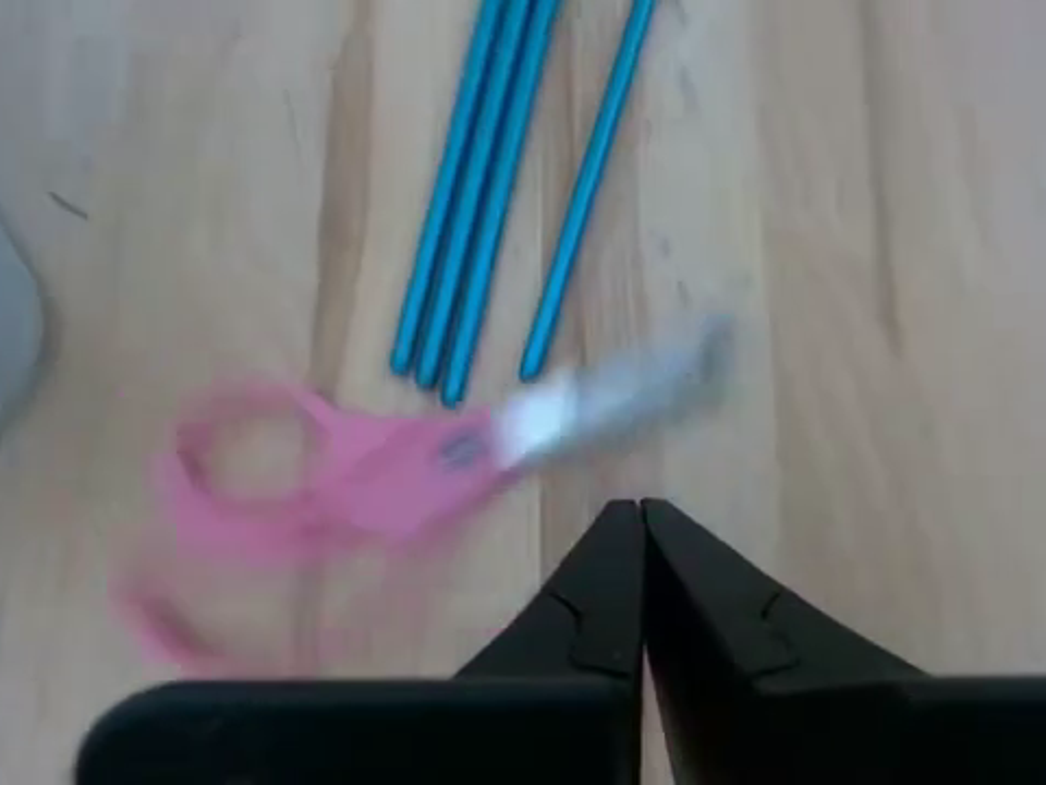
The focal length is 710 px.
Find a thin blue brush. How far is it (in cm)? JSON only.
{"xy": [528, 64], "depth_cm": 14.8}
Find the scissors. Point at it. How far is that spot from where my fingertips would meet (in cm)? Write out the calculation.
Where the fingertips would meet: pixel (631, 523), depth ≈ 11.0 cm
Scissors: pixel (402, 472), depth ≈ 13.7 cm
Forward = object depth − fingertip depth = 13.7 − 11.0 = 2.7 cm
Right of the fingertips ≈ -4.2 cm
Down from the fingertips ≈ -0.5 cm
Distance = √(forward² + right² + down²) = √(2.7² + (-4.2)² + (-0.5)²) = 5.0 cm
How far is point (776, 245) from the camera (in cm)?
14.2
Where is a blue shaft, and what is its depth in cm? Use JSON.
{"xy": [539, 363], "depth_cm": 13.8}
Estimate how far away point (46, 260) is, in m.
0.146
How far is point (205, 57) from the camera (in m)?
0.153
